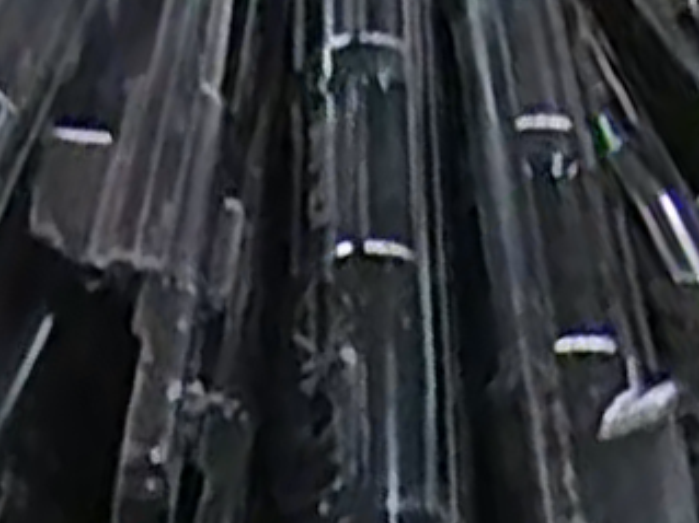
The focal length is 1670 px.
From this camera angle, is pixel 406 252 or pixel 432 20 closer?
pixel 406 252

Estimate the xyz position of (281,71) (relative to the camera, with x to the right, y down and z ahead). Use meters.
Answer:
(-0.013, -0.036, 0.315)

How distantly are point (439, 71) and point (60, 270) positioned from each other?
0.088 metres

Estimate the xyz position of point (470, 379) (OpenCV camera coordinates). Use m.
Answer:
(0.019, 0.019, 0.269)

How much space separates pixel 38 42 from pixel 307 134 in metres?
0.051

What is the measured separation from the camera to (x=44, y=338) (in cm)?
27.0

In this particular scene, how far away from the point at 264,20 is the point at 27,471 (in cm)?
10.5

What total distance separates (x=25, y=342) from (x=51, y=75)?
0.168 feet

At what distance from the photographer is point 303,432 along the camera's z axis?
0.259 meters

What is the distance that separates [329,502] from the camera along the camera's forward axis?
249mm

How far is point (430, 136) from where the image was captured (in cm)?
30.2

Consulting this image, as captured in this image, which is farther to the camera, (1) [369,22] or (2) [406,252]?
(1) [369,22]

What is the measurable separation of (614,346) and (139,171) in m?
0.084

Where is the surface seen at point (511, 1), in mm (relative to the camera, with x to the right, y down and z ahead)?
(31, -50, 325)

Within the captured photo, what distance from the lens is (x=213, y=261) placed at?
0.274 metres

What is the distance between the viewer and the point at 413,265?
279mm

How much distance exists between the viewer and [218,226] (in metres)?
0.279

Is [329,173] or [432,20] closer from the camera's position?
[329,173]

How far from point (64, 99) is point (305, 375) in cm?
6.7

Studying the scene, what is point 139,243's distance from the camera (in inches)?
10.29

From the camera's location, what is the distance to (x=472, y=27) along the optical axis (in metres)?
0.321
